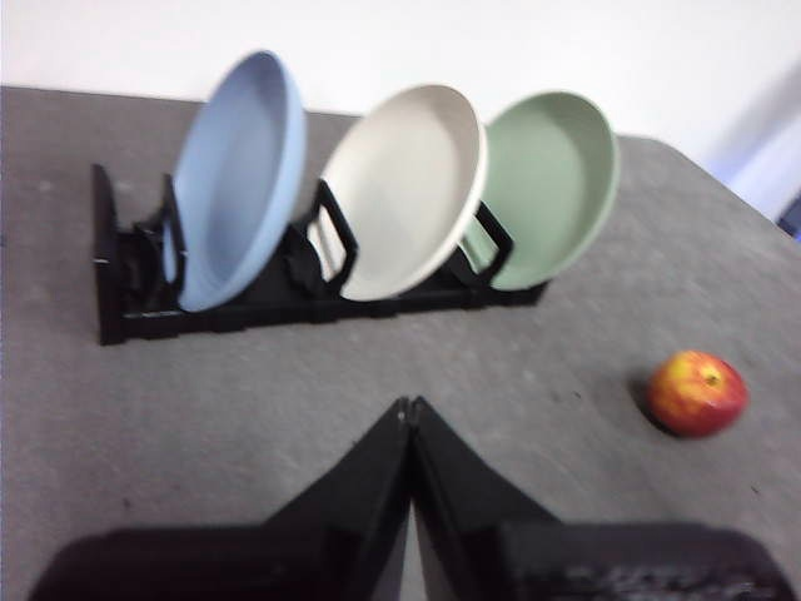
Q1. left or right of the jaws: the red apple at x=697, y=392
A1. right

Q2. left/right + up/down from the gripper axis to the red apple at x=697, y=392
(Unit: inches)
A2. right 9.4 in, then down 6.5 in

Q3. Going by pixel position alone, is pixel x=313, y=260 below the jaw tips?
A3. no

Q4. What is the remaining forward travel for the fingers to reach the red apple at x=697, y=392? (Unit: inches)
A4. 12.0 in

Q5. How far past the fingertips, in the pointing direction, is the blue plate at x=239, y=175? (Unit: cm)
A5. 34.8 cm

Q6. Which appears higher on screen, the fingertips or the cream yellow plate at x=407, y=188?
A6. the cream yellow plate at x=407, y=188

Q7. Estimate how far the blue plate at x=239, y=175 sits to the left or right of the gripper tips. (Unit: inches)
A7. left 5.4 in

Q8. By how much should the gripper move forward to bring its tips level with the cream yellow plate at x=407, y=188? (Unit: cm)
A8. 40.1 cm

